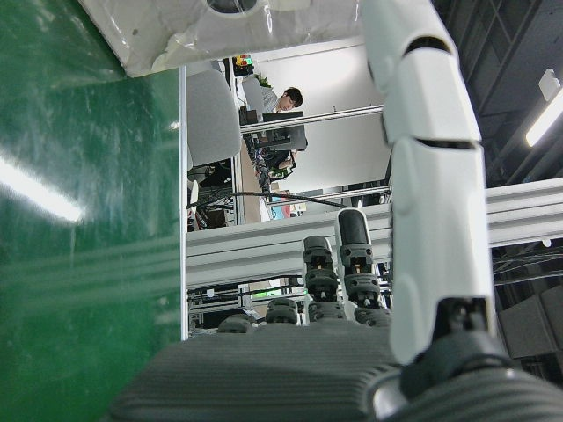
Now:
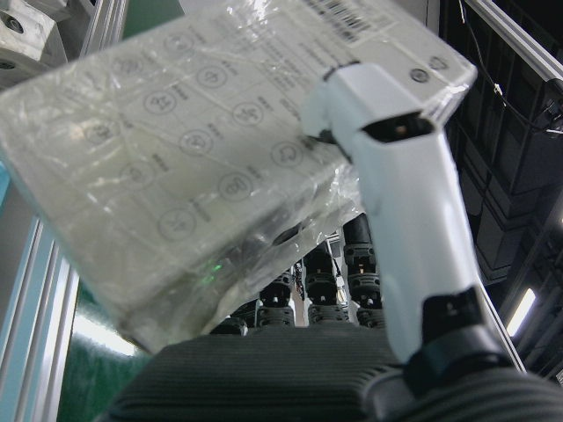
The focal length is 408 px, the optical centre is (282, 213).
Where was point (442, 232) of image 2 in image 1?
moved
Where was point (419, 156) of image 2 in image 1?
moved
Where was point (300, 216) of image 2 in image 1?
out of view
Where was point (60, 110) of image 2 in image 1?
out of view
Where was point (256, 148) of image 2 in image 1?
out of view
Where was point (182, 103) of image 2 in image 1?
out of view
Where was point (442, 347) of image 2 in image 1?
on the gripper
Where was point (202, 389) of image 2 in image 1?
on the gripper
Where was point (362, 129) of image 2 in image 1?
moved
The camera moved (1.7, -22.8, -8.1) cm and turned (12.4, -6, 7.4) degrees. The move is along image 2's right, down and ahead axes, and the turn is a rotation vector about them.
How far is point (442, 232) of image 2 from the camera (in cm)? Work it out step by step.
Match in image 1: it moved, so can't triangulate
Depth by eye ≈ 7.6 cm
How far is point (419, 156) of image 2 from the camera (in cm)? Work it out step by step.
Match in image 1: it moved, so can't triangulate
Depth by eye ≈ 8.0 cm
